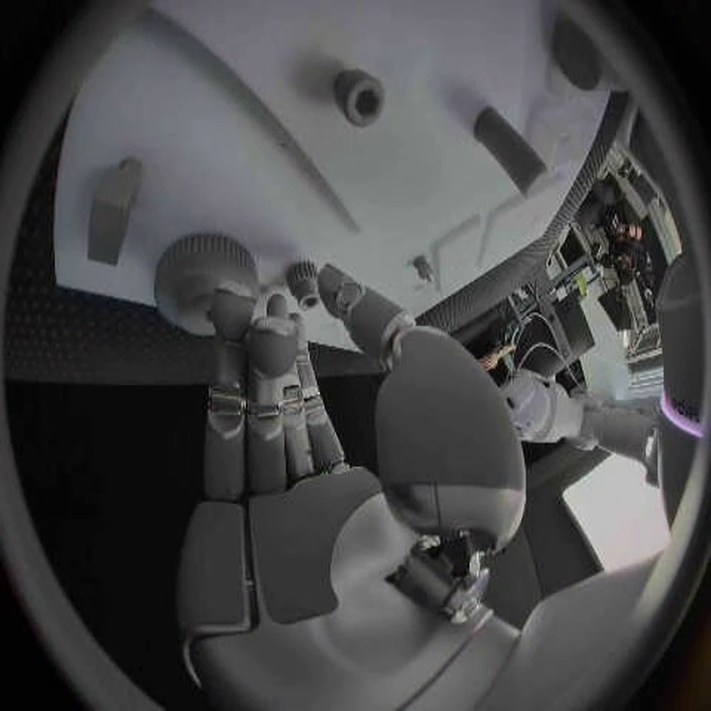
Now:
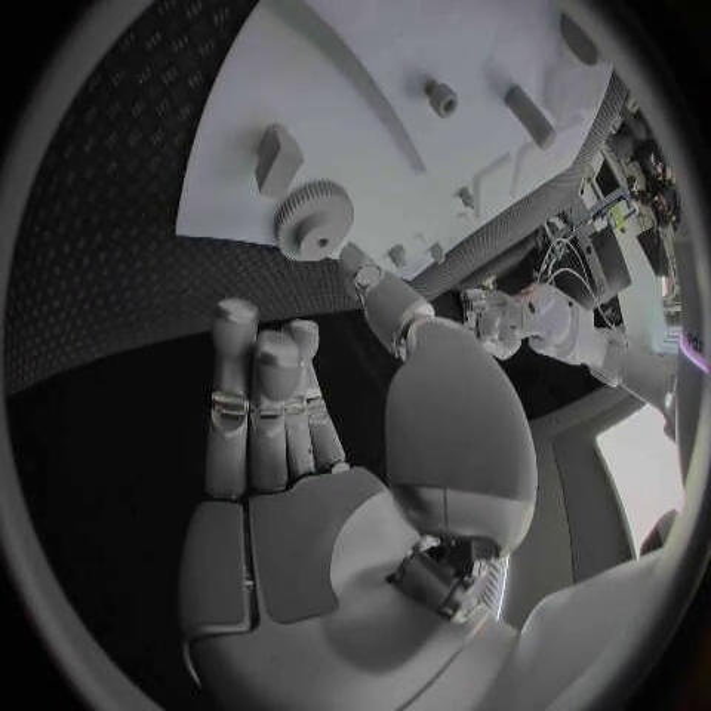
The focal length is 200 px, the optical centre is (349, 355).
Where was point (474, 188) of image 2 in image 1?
[433, 258]
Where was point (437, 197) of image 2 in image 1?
[385, 265]
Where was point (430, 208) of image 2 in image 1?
[376, 278]
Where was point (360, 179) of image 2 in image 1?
[266, 235]
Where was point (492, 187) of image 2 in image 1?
[455, 256]
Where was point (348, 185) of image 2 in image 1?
[250, 240]
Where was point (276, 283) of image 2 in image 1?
[185, 349]
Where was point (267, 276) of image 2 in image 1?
[172, 340]
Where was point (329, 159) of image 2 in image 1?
[213, 204]
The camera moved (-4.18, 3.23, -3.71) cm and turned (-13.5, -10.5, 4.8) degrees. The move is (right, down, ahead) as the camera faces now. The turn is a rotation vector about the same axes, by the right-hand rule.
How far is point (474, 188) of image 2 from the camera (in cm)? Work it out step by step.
Match in image 1: (433, 258)
Lens distortion: too large to triangulate
Estimated depth ≈ 17.8 cm
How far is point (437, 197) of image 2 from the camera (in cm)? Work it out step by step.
Match in image 1: (385, 265)
Lens distortion: too large to triangulate
Estimated depth ≈ 17.9 cm
